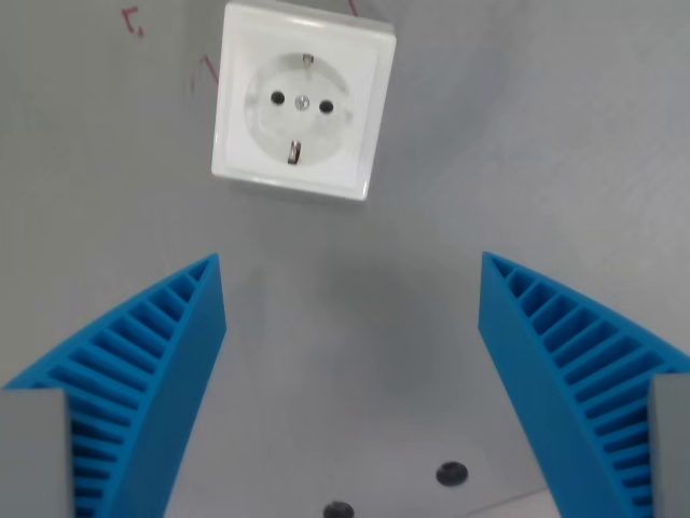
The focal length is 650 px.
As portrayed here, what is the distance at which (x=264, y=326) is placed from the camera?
0.331m

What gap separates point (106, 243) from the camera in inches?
12.24

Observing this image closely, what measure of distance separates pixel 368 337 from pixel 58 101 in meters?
0.180

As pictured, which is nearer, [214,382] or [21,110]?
[21,110]

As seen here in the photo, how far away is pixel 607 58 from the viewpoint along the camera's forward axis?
27.8cm

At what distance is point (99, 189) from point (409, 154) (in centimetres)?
14.2

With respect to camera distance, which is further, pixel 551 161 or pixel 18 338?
pixel 18 338

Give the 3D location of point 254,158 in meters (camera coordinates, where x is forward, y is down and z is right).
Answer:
(0.244, -0.040, -0.035)

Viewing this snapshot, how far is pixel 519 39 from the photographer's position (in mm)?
274

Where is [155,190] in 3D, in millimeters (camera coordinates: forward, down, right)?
(300, -35, -89)

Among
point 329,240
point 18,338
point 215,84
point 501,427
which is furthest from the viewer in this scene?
point 501,427

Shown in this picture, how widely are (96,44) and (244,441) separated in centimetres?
21.3

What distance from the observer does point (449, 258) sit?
0.315 meters

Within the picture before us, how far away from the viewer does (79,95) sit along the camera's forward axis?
0.928ft

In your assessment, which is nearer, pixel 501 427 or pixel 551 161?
pixel 551 161

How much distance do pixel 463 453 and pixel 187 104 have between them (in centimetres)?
23.4

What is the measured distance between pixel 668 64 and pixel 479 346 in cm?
15.5

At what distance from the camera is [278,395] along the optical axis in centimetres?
34.8

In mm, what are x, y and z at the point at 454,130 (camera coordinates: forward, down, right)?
(290, -60, 47)

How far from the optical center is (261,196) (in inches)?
11.90

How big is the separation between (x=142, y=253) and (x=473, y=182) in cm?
16.0

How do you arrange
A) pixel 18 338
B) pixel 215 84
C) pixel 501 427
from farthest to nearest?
pixel 501 427 > pixel 18 338 > pixel 215 84

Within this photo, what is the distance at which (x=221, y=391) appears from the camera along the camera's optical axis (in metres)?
0.346
